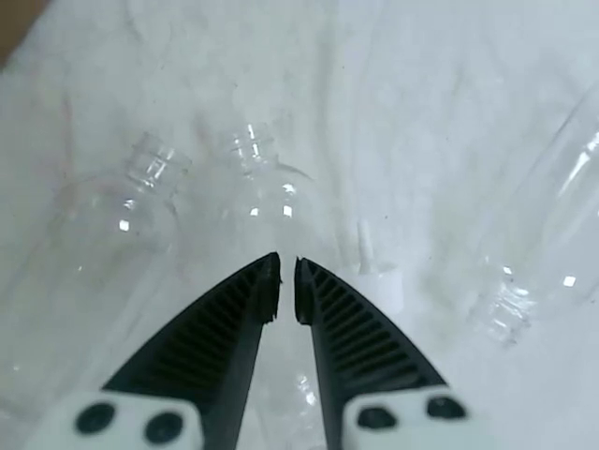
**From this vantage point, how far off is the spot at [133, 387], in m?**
around 0.085 m

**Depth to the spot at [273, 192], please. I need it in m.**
around 0.166 m

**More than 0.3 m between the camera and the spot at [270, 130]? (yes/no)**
no

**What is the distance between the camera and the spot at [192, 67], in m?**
around 0.161 m

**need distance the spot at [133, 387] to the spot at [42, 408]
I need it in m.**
around 0.111 m

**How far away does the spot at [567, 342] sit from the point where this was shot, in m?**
around 0.185 m

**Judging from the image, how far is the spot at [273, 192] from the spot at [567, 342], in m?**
around 0.144 m

